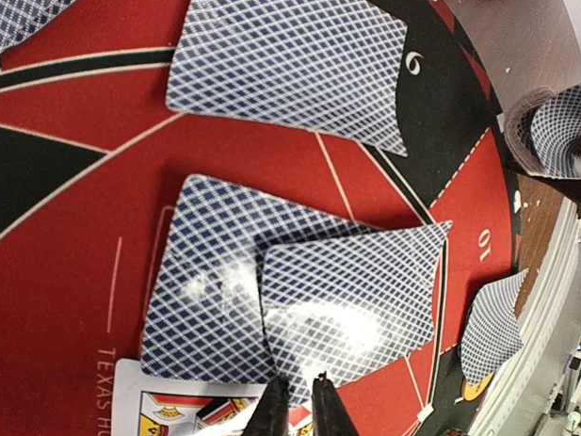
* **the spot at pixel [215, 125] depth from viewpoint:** 0.087 meters
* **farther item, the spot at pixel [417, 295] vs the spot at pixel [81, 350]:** The spot at pixel [417, 295]
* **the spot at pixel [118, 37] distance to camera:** 0.070 meters
